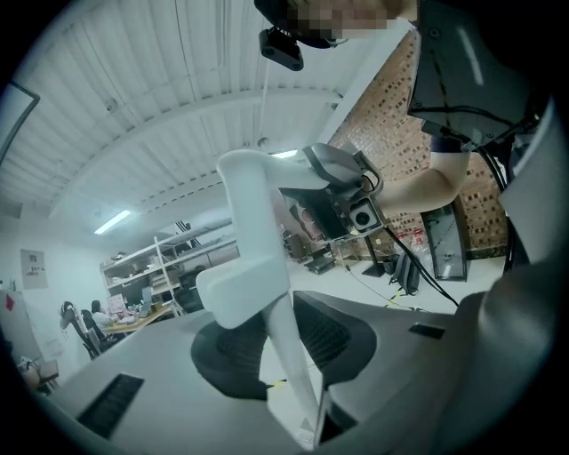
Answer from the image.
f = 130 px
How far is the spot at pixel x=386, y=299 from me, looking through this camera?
118 centimeters
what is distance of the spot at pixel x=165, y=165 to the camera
176 centimeters
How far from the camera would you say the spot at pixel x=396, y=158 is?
131 centimeters
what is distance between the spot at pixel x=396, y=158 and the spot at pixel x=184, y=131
285 centimeters
